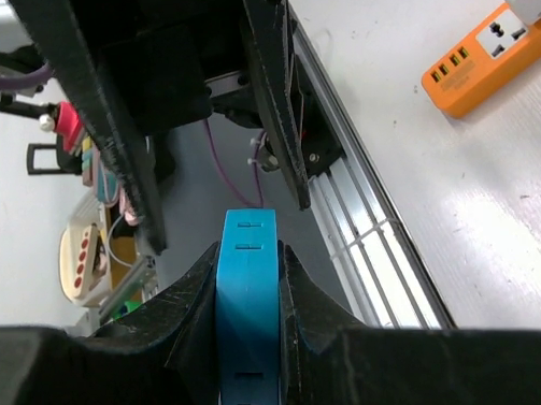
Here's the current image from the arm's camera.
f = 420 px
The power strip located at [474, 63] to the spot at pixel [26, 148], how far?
Approx. 2265 mm.
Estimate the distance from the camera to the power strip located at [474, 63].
Approx. 381 mm.
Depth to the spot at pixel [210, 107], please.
Approx. 209 mm.
